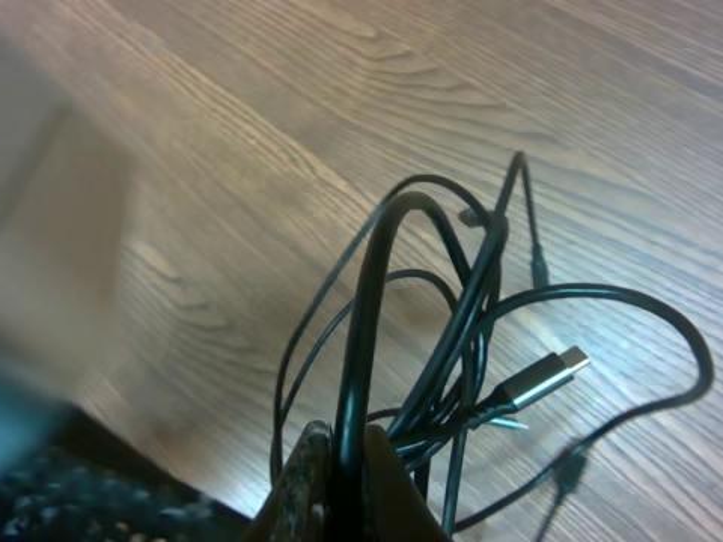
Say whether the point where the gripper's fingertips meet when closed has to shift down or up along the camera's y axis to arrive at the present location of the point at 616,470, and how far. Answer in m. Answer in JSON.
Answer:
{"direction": "down", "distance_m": 0.103}

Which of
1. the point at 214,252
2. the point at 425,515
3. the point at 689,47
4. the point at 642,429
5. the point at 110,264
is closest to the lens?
the point at 425,515

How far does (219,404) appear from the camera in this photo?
1.389ft

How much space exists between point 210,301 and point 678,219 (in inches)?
14.93

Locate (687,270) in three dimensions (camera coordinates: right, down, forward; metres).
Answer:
(0.227, -0.001, 0.340)

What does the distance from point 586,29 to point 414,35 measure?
13.7cm

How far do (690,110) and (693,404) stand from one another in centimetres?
20.9

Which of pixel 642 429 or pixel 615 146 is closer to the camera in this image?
pixel 642 429

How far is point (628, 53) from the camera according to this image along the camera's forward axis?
1.219ft

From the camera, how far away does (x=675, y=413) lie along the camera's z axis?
1.084 ft

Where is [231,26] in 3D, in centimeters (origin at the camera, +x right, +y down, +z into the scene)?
(-12.9, -24.2, 47.8)

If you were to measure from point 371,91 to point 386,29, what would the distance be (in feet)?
0.192

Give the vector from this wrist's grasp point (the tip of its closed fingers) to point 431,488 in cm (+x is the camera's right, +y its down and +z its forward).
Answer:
(5.3, 12.8, 27.0)

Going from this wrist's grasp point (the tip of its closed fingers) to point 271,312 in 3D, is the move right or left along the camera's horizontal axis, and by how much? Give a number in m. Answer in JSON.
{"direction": "left", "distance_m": 0.076}

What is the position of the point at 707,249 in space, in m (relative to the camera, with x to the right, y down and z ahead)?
(0.240, -0.015, 0.339)

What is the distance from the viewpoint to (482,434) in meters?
0.361

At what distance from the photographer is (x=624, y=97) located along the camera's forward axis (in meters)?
0.368

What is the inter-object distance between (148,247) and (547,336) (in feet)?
1.196

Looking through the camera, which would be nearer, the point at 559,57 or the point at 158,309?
the point at 559,57

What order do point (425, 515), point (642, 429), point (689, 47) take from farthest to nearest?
point (689, 47) → point (642, 429) → point (425, 515)

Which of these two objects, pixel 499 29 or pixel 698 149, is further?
pixel 499 29

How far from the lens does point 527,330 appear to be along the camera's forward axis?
363mm

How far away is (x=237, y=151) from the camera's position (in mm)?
455

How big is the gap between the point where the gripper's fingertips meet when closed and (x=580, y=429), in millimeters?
304

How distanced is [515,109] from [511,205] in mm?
79

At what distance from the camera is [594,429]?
1.123 ft

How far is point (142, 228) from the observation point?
0.472m
